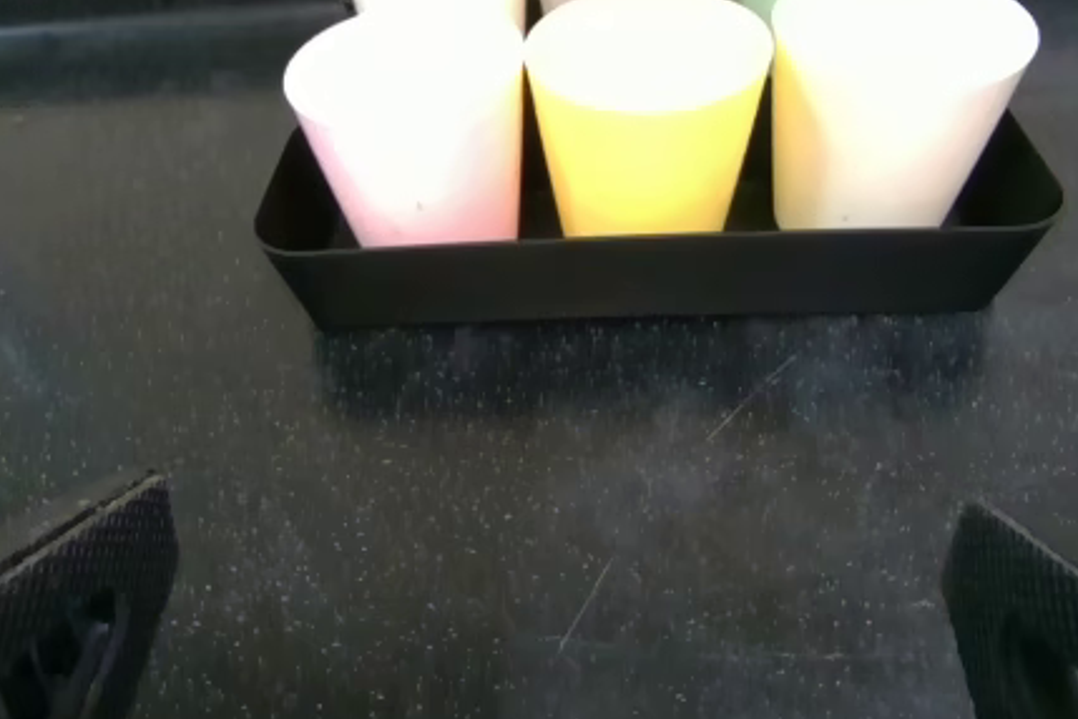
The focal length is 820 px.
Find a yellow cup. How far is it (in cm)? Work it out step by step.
Pixel: (649, 54)
Endpoints: (536, 111), (755, 111)
Span in pixels = 755 − 536 = 219 px
Actual span ≈ 6.7 cm
Depth = focal length × actual span / span in pixels = 820 × 6.7 / 219 = 25.1 cm
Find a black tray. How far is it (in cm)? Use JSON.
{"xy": [745, 270], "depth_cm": 26.2}
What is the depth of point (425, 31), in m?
0.280
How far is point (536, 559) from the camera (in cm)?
22.9
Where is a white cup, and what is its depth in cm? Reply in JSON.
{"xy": [905, 43], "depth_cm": 26.9}
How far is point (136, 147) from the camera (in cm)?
39.7
